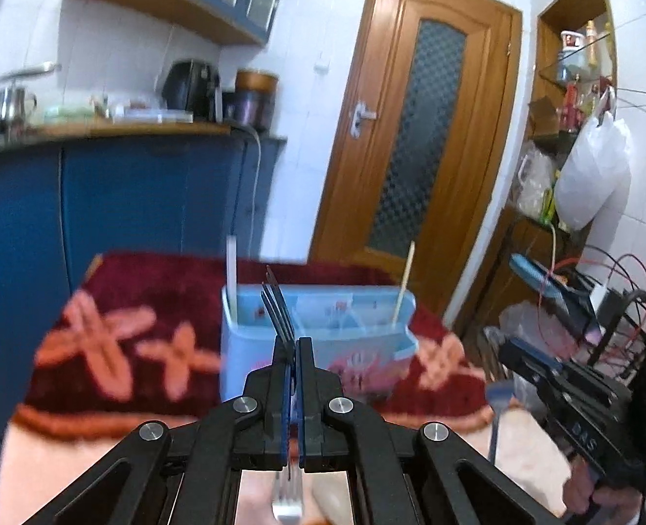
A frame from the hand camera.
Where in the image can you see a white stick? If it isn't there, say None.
(232, 274)
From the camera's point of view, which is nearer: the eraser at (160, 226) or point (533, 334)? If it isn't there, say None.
None
